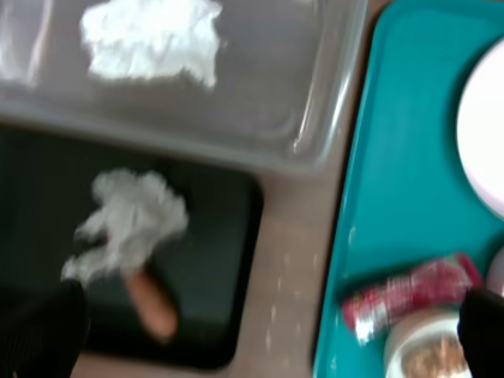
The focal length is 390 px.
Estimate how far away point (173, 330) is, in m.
0.361
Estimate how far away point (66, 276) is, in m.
0.366
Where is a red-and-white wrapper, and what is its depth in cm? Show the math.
Position in the image: (435, 286)
Opposite edges: (346, 323), (475, 268)
Span in pixels = √((475 − 346)² + (323 − 268)²) = 140 px
Real span ≈ 13.1 cm
Distance = focal length × real span / span in pixels = 390 × 13.1 / 140 = 36.5 cm
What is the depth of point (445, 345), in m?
0.365
